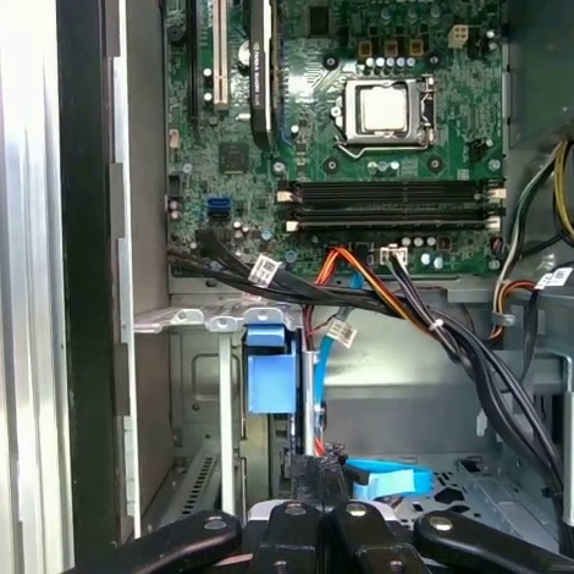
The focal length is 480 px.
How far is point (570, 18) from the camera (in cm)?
27.7
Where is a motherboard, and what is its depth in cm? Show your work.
Pixel: (334, 112)
Edges: (167, 131), (502, 131)
Apparent size = 502 - 167 = 335 px
Actual size ~ 24.3 cm
Distance = focal length * actual size / apparent size = 480 * 24.3 / 335 = 34.8 cm
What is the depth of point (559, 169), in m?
0.330
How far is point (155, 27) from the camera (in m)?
0.335
